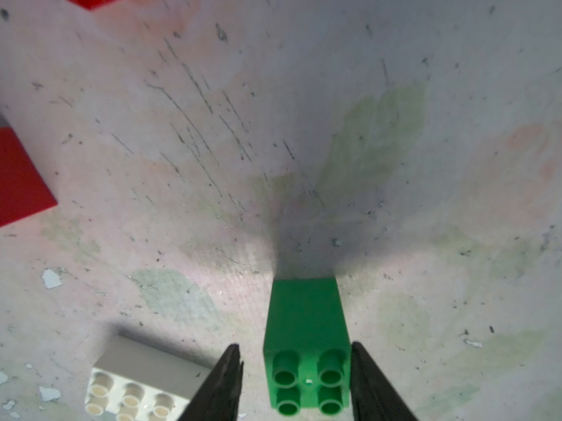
What's the camera depth reading for point (437, 161)? Use centimeters. Just the number.
Answer: 9.5
So how far away from us is point (149, 186) in this picture? Use centimeters. Just the number.
Answer: 10.7
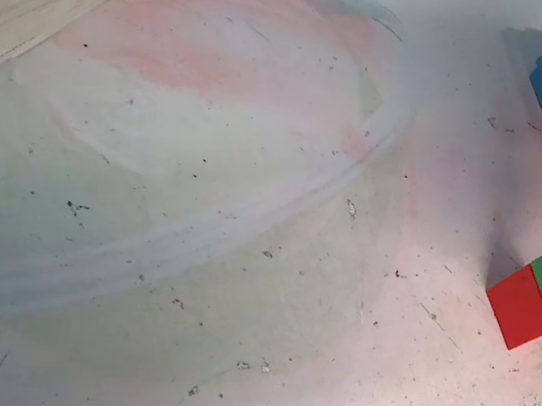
What's the camera depth reading for point (475, 186)? Use centimeters. Just the number.
Answer: 29.0
So how far away from us is point (320, 260) in this picture? Use centimeters. Just the number.
Answer: 25.6
